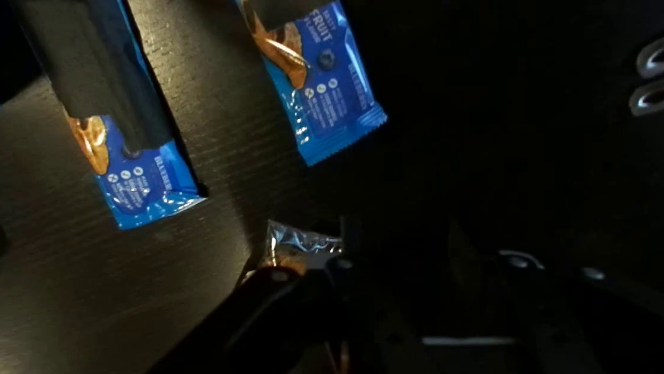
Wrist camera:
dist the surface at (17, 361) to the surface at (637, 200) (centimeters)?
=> 43.1 cm
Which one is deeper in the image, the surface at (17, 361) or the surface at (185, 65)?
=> the surface at (17, 361)
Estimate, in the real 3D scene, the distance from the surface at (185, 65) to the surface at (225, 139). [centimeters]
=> 4.3 cm
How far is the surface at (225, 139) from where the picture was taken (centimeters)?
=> 23.5 cm
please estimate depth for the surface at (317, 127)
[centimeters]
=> 21.8 cm
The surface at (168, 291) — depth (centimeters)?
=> 28.0 cm
